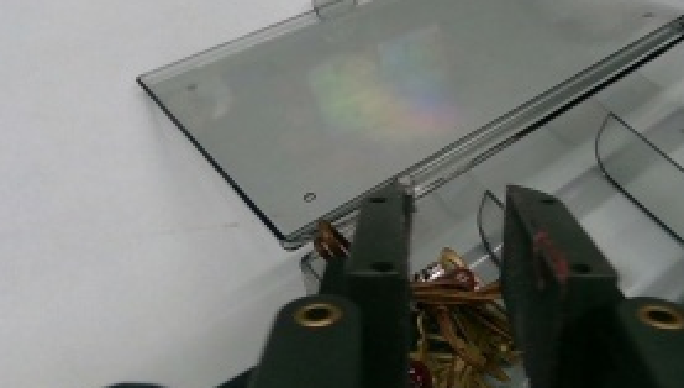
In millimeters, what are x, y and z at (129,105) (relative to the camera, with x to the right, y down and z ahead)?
(-79, -33, 212)

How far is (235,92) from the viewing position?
21.5cm

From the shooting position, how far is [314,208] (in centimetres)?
13.6

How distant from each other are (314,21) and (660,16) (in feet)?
0.46

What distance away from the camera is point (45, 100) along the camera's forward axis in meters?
0.21

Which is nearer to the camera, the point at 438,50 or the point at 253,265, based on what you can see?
the point at 253,265

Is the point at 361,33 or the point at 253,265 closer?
the point at 253,265

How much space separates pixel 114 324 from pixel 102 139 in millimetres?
73

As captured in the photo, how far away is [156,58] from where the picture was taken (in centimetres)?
22.7

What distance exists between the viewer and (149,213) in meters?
0.18

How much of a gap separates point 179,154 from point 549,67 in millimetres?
153

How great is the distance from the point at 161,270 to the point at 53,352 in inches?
1.37

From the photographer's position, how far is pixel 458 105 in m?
0.21

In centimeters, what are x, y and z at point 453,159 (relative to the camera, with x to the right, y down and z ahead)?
(2.9, -0.9, 13.8)

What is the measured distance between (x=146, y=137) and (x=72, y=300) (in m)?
0.06

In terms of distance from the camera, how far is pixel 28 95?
0.706 ft

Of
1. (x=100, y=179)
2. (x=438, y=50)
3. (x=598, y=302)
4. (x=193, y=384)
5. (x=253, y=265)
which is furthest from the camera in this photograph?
(x=438, y=50)

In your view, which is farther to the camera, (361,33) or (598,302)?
(361,33)

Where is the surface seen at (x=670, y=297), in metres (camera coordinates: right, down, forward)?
(0.104, 0.033, 0.159)

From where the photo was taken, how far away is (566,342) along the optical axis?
7.3cm

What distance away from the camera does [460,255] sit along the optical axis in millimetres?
168

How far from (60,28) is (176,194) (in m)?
0.10

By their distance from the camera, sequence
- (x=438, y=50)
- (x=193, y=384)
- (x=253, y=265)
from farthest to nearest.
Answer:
(x=438, y=50)
(x=253, y=265)
(x=193, y=384)
